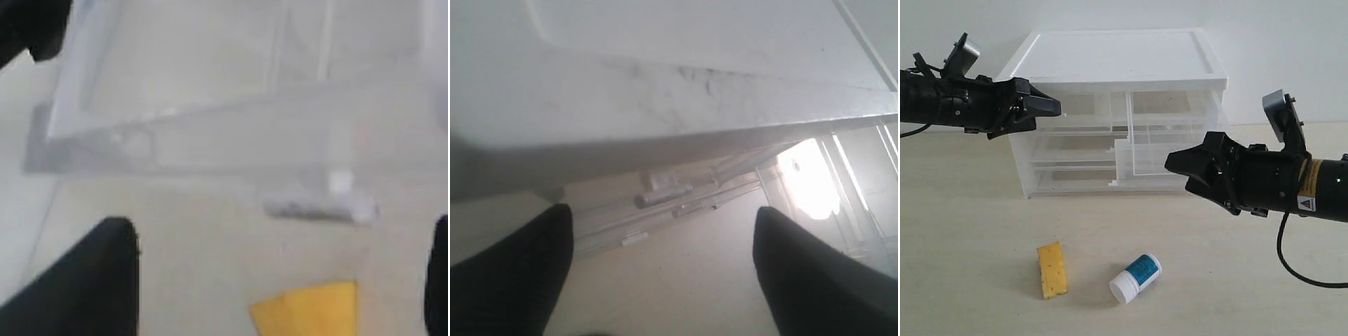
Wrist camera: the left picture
Prompt: Estimate, in the real 3D scene, the distance from the spot at (243,235) to the spot at (150,219). Reply in plain English.
Response: The spot at (243,235) and the spot at (150,219) sit about 18.2 cm from each other.

Prompt: Estimate, in the real 3D scene, the distance from the spot at (56,280) to the spot at (313,301). Reply in plain English.
Response: The spot at (56,280) and the spot at (313,301) sit about 25.1 cm from each other.

Prompt: Estimate, in the real 3D scene, the distance from the spot at (69,322) to the spot at (263,251). Reply in plain English.
Response: The spot at (69,322) and the spot at (263,251) sit about 35.9 cm from each other.

Prompt: Range to the spot at (56,280)? Reply in plain English.
Response: Looking through the camera, the spot at (56,280) is about 9.7 cm away.

Prompt: closer one? the spot at (69,322) / the spot at (143,212)
Reply in plain English.
Response: Of the two, the spot at (69,322) and the spot at (143,212), the one nearest the camera is the spot at (69,322).

Prompt: Is the spot at (243,235) or the spot at (150,219) the nearer one? Reply in plain English.
Response: For the spot at (243,235) versus the spot at (150,219), closer to the camera is the spot at (243,235).

